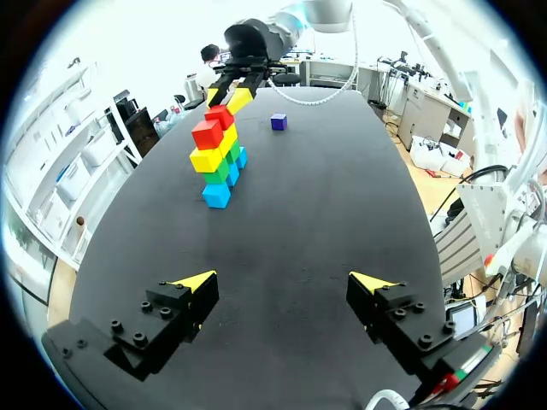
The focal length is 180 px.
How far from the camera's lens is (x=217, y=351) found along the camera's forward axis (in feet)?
0.467

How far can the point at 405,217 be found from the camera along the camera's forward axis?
0.234 metres

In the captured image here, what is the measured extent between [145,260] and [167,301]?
22.6cm

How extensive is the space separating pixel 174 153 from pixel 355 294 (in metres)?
0.482

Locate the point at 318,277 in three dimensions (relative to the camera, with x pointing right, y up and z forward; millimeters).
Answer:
(42, -78, 195)

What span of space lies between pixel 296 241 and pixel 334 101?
541mm

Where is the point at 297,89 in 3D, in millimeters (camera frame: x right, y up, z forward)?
(63, 503, 632)

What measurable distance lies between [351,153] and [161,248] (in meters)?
0.384

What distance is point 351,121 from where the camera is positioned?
1.396 ft

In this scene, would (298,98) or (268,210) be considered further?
(298,98)

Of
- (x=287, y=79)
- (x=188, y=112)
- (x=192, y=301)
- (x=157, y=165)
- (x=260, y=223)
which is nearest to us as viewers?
(x=192, y=301)

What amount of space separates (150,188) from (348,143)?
443 millimetres

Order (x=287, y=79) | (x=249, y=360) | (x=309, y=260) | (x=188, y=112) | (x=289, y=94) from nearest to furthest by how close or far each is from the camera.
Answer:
(x=249, y=360) < (x=309, y=260) < (x=289, y=94) < (x=287, y=79) < (x=188, y=112)

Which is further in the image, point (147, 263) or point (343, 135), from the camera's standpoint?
point (343, 135)

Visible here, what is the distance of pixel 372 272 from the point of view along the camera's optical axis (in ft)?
0.625

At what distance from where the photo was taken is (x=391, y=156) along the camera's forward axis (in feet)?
1.073

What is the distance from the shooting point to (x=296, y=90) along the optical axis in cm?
61.9

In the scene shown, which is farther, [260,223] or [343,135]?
[343,135]

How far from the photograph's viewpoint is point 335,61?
1.747m

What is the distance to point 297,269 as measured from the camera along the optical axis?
203 millimetres

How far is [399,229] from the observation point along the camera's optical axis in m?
0.223

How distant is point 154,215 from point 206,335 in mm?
225

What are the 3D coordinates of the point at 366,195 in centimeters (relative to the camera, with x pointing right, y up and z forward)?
(13.5, 2.3, 26.6)
